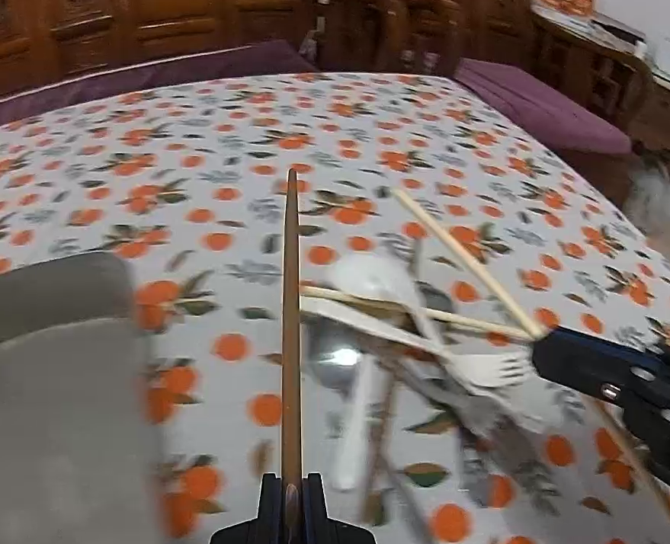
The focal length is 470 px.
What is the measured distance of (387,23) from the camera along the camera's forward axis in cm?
75.7

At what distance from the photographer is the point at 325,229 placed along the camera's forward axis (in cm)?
37.1

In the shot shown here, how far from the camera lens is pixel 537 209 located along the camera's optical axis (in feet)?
1.484

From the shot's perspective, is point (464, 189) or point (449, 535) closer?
point (449, 535)

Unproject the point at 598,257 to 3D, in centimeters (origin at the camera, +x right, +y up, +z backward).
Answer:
(25.8, 2.7, -41.1)

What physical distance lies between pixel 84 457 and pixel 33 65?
1.206 metres

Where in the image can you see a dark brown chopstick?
(291, 327)

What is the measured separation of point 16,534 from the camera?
16.4 centimetres

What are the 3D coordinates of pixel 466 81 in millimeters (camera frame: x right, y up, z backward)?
(319, 470, -1042)

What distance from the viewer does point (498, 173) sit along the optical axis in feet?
1.645

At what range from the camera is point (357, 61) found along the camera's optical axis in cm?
91.2

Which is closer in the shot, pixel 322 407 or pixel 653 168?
pixel 322 407

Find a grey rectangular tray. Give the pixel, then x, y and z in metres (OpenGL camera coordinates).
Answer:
(49, 449), at (-0.153, -0.089, -0.203)

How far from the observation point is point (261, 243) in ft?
1.152

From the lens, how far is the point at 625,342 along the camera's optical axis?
32.6cm

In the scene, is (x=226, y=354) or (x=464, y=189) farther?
(x=464, y=189)

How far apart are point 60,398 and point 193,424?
8.3 cm

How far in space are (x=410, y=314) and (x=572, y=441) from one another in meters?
0.131

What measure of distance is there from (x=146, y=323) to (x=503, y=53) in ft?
5.155
